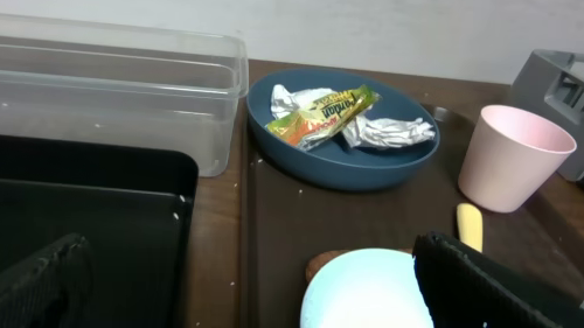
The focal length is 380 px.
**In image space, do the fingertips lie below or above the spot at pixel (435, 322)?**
Above.

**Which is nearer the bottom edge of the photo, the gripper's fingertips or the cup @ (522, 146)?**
The gripper's fingertips.

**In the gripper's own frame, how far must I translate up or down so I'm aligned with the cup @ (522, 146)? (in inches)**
Down 3.4 in.

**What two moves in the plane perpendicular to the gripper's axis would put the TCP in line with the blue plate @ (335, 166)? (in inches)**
Right 3.0 in and down 4.5 in.

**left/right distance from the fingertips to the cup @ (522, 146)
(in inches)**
Right 9.0 in.

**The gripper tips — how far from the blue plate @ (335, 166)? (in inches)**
~10.0 in.

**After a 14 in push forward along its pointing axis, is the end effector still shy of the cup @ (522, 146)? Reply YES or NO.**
NO.

